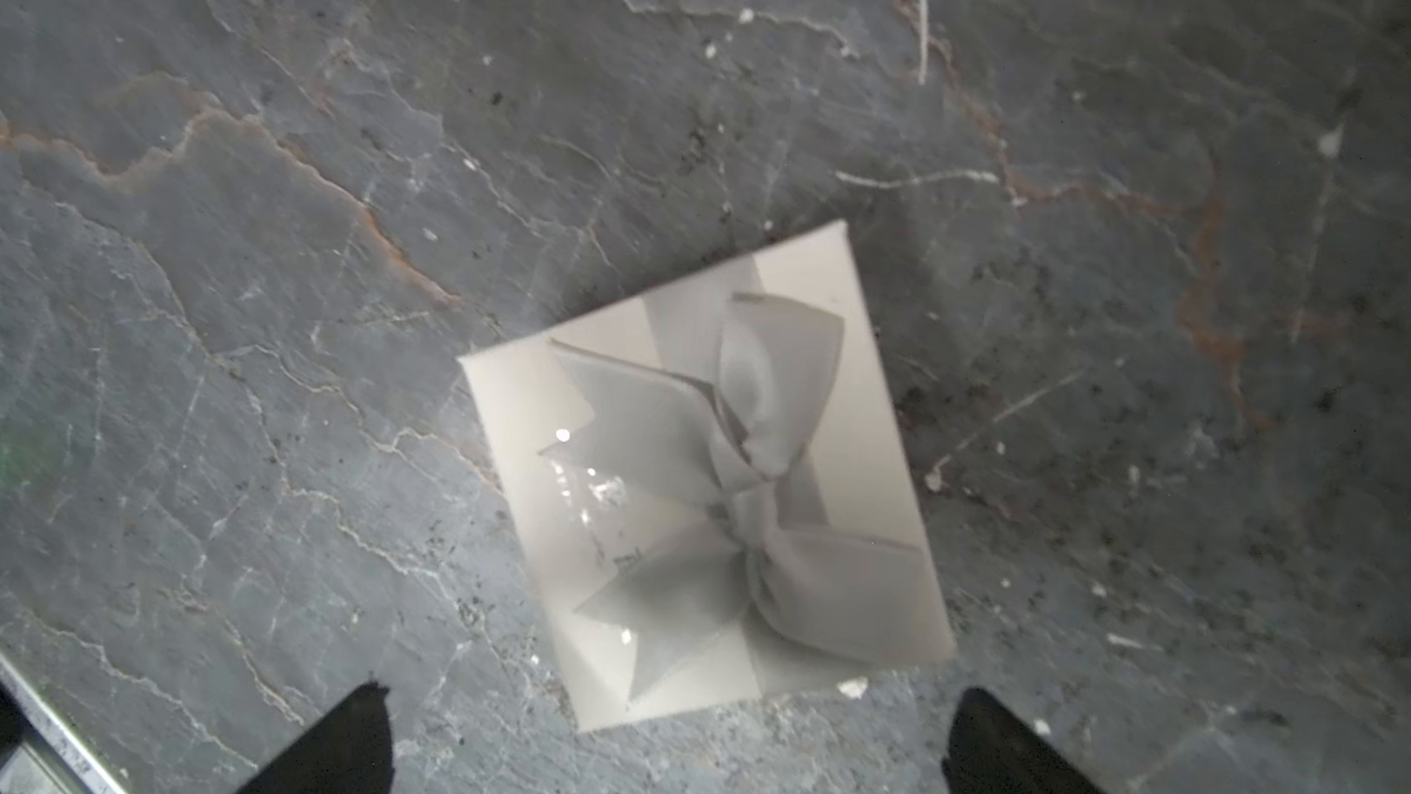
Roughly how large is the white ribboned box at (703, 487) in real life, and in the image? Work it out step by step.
Physical span: about 7.0 cm
Edge pixels: (652, 290), (758, 695)
Apparent span = sqrt((758 - 652)^2 + (695 - 290)^2) = 419 px
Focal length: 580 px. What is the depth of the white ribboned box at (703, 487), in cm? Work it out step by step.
Distance = focal length * physical span / apparent span = 580 * 7.0 / 419 = 9.7 cm
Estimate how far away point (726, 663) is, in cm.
10.5
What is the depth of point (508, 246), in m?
0.14
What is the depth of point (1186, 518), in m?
0.12
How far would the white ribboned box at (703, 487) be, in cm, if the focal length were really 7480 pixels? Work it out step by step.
Distance = focal length * physical span / apparent span = 7480 * 7.0 / 419 = 125.0 cm
